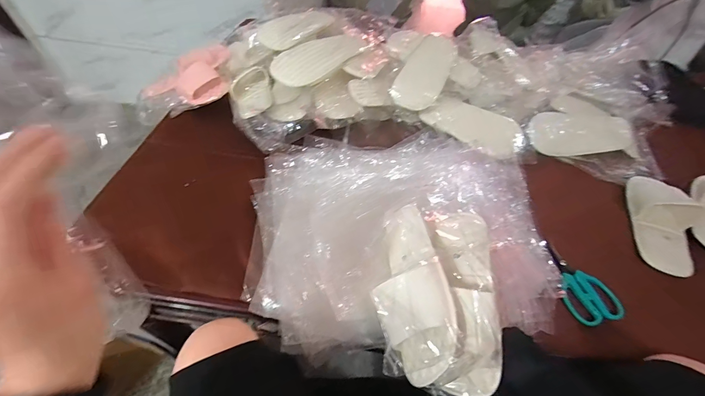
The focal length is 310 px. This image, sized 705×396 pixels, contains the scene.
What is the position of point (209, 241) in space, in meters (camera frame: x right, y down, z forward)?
(-0.236, 0.072, 0.520)

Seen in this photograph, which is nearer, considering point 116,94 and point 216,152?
point 216,152

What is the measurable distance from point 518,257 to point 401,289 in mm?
245

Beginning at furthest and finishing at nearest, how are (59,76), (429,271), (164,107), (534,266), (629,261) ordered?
(59,76) → (164,107) → (629,261) → (534,266) → (429,271)

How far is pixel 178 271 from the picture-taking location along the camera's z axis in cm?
47.8

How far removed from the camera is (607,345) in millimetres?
482

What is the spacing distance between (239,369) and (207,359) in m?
0.040

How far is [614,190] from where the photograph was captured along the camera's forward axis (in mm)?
667

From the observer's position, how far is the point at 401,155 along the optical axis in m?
0.609

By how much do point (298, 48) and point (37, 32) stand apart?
188.4 cm

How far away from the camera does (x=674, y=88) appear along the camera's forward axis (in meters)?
0.970

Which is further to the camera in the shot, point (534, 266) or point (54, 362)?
point (534, 266)

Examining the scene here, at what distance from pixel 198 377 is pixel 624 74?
1.071 m

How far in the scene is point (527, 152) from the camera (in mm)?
699

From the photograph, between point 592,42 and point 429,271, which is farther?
point 592,42

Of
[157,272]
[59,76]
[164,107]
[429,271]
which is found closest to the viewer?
[429,271]

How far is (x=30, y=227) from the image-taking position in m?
0.170

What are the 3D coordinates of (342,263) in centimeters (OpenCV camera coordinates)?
(-1.5, 10.3, 49.6)

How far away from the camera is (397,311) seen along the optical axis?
40.2cm

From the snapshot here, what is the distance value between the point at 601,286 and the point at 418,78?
0.526m

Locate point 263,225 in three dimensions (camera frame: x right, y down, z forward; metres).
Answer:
(-0.151, 0.047, 0.533)

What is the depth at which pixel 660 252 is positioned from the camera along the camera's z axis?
0.565 metres

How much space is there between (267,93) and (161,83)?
28.4cm
